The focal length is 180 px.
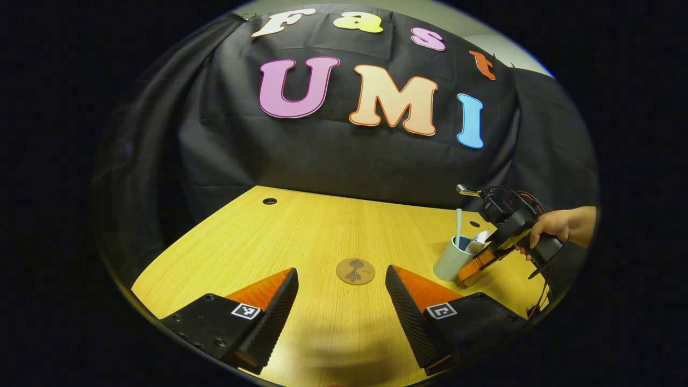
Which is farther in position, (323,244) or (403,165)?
(403,165)

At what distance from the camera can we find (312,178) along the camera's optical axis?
0.68 meters

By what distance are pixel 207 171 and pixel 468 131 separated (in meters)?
1.18

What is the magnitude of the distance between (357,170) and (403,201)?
0.27 meters

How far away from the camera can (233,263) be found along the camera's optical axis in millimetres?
269

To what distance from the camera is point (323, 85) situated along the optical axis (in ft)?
1.61

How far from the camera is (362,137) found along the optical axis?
603 millimetres

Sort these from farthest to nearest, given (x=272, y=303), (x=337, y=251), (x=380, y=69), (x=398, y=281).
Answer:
(x=380, y=69), (x=337, y=251), (x=398, y=281), (x=272, y=303)

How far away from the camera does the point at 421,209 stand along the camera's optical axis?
0.70m

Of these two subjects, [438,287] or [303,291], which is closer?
[438,287]

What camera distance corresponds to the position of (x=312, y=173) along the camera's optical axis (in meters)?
0.67

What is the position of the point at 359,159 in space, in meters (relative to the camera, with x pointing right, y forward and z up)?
(0.057, 0.644, 0.163)

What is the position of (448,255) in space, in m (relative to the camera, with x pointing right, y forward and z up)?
(0.218, 0.295, -0.141)

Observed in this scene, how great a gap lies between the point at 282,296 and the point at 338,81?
689 mm

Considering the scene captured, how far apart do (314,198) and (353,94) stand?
47.6 centimetres

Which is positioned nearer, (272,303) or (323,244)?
(272,303)

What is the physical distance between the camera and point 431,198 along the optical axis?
2.369ft

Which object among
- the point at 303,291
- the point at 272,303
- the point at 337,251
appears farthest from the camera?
the point at 337,251

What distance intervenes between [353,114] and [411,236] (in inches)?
20.10

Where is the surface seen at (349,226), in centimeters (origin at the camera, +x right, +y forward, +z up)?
(1.5, 49.7, -9.7)

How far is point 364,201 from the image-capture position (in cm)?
70.0

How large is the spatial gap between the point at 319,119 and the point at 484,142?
0.77 m

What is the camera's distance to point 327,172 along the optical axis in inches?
26.36
